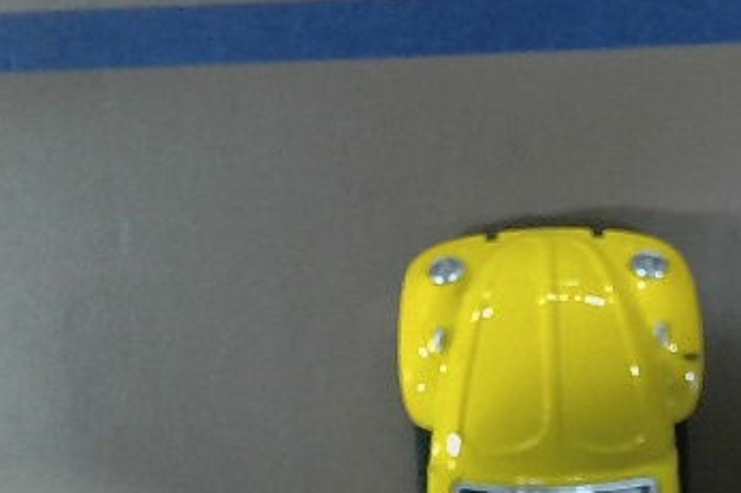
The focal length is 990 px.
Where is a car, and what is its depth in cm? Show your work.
Location: (552, 351)
Endpoints: (426, 486), (680, 486)
Apparent size = 680 - 426 = 254 px
Physical size ≈ 3.9 cm
Depth = focal length × physical size / apparent size = 990 × 3.9 / 254 = 15.2 cm
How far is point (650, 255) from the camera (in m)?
0.16
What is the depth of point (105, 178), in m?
0.18
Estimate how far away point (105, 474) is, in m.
0.18
